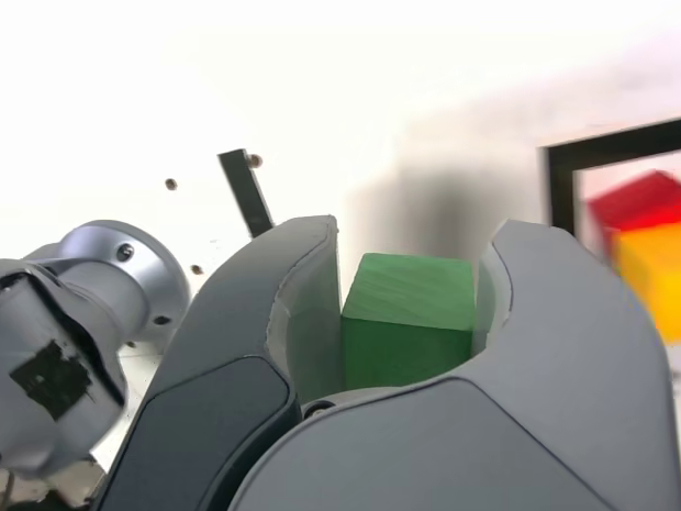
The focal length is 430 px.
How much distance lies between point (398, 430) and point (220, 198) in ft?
0.84

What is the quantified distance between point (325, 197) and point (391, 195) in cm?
4.2

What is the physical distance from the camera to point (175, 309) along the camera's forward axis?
32.6 cm

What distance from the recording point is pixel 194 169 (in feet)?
0.93

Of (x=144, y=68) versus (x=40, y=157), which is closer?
(x=144, y=68)

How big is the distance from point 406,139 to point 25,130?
0.26m

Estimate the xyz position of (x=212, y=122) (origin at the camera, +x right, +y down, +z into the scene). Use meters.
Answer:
(-0.079, -0.082, 0.265)

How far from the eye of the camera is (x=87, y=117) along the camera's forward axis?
0.904ft

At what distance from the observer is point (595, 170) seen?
0.24 metres

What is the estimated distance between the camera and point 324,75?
0.795ft

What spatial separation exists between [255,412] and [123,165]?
274 mm

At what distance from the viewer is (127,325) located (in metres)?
0.30

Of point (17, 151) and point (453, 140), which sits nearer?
point (453, 140)

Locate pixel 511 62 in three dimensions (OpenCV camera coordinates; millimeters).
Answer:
(90, -102, 225)

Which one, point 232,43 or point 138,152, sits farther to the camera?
point 138,152

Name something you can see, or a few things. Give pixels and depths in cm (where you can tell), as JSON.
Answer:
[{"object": "green cube", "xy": [410, 317]}, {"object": "strip", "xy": [248, 192], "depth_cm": 28.4}]

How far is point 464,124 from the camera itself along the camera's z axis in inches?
9.59

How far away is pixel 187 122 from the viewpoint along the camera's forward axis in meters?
0.27
